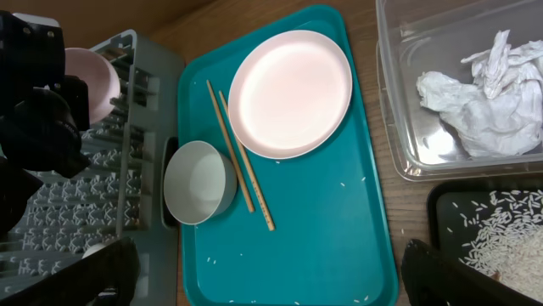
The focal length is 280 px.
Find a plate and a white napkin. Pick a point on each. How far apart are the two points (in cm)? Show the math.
Plate: pixel (291, 89), depth ≈ 39.9 cm
White napkin: pixel (490, 107), depth ≈ 25.5 cm
Offset in the image plane ≈ 18.1 cm
Depth offset = 39.9 - 25.5 = 14.4 cm
Distance = sqrt(offset in the image plane^2 + depth offset^2) = sqrt(18.1^2 + 14.4^2) = 23.1 cm
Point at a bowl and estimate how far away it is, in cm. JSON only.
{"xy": [200, 179], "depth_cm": 45.0}
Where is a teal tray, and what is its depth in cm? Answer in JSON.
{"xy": [319, 263], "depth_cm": 34.0}
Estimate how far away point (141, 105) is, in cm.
43.6
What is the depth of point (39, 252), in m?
0.567
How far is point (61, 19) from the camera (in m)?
0.591
